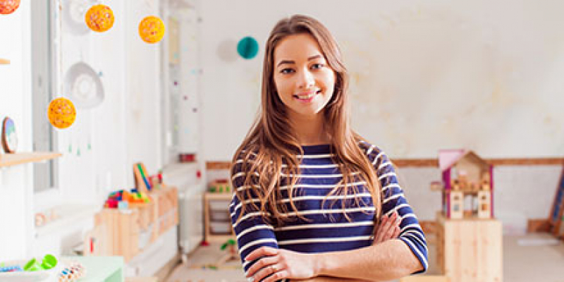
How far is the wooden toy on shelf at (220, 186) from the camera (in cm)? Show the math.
Endpoints: (207, 186), (231, 186)
Physical size: about 22.1 cm
Size in pixels = 231 - 207 = 24 px
Focal length: about 630 px
Distance from the camera = focal length * physical size / size in pixels = 630 * 22.1 / 24 = 580.1 cm
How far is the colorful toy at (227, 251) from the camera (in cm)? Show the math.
Endpoints: (234, 239), (216, 264)
Physical size: about 25.5 cm
Size in pixels = sqrt((234 - 216)^2 + (264 - 239)^2) = 31 px
Distance from the camera = focal length * physical size / size in pixels = 630 * 25.5 / 31 = 518.2 cm
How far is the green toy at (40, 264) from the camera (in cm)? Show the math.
Endpoints: (22, 268), (57, 259)
Physical size: about 11.9 cm
Size in pixels = sqrt((57 - 22)^2 + (268 - 259)^2) = 36 px
Distance from the camera = focal length * physical size / size in pixels = 630 * 11.9 / 36 = 208.2 cm
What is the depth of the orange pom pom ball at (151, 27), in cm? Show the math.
Endpoints: (151, 15), (151, 43)
Physical size: about 9.7 cm
Size in pixels = 43 - 15 = 28 px
Distance from the camera = focal length * physical size / size in pixels = 630 * 9.7 / 28 = 218.2 cm
